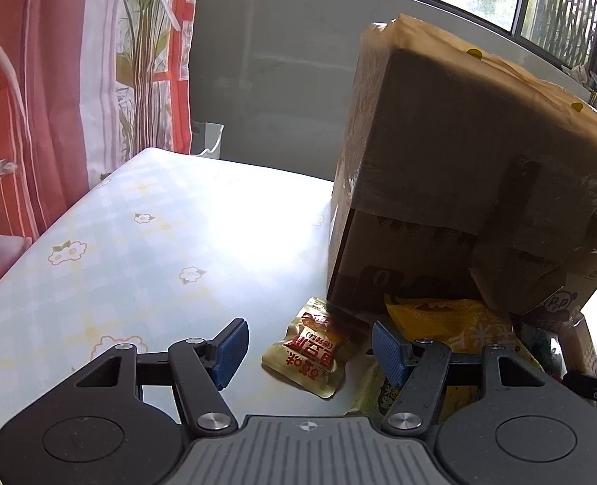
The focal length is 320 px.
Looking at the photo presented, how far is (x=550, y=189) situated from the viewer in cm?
18.4

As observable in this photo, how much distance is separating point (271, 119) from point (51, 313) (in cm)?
134.5

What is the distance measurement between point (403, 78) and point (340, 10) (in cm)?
129.1

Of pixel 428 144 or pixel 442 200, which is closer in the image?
pixel 428 144

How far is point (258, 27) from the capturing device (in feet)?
3.745

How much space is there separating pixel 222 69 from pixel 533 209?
1378 millimetres

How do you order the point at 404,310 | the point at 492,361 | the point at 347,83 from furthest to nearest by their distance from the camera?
the point at 347,83 > the point at 404,310 > the point at 492,361

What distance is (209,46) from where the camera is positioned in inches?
46.34

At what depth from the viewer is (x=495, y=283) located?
220 mm

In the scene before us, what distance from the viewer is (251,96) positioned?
1332 mm

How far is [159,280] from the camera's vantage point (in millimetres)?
274

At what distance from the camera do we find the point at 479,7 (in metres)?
1.141

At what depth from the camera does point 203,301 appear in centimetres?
26.4

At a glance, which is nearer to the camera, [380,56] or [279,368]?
[380,56]

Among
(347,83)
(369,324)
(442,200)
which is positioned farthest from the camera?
(347,83)

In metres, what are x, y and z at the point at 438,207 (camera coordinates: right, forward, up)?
(0.097, 0.210, 0.025)

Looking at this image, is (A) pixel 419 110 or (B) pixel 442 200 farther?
(B) pixel 442 200

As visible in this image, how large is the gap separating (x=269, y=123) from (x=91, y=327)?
1.347m

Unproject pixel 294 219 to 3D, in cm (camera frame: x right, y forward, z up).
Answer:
(-0.5, 38.7, 2.7)

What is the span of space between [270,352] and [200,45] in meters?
1.387

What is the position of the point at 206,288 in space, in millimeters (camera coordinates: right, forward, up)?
(-82, 277, -41)

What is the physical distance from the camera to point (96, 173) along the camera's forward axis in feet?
1.447

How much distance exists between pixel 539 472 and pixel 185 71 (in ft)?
2.696
